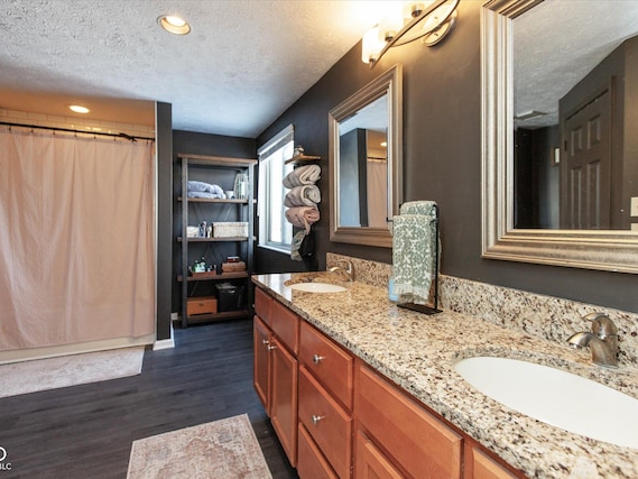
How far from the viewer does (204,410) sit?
1973mm

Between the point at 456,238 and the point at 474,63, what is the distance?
64 centimetres

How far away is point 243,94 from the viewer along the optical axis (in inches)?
108

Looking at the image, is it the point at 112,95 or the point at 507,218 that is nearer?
the point at 507,218

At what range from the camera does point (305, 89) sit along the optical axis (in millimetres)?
2605

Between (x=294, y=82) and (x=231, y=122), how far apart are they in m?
1.30

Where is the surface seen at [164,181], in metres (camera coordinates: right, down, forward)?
(-1.44, -0.54, 2.97)

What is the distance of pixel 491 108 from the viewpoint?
3.56ft

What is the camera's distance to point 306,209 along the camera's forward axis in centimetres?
239

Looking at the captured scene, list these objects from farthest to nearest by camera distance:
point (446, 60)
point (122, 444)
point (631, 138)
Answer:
point (122, 444), point (446, 60), point (631, 138)

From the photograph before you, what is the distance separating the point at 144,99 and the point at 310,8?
77.9 inches

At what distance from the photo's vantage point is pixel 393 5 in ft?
5.06

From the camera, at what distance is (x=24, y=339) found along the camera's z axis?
2.68 metres

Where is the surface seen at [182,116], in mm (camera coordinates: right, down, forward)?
(-1414, -1275, 3304)

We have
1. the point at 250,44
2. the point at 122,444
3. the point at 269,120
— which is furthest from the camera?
the point at 269,120

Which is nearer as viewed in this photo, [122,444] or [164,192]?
[122,444]

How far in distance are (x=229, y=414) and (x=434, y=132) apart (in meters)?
1.91

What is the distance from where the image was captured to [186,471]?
58.0 inches

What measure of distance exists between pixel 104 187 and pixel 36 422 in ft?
6.27

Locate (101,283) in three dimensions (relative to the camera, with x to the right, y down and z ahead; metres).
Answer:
(-2.00, 0.40, 2.93)

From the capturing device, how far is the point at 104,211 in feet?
9.64

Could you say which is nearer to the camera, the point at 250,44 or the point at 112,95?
the point at 250,44

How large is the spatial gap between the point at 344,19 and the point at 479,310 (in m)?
1.57
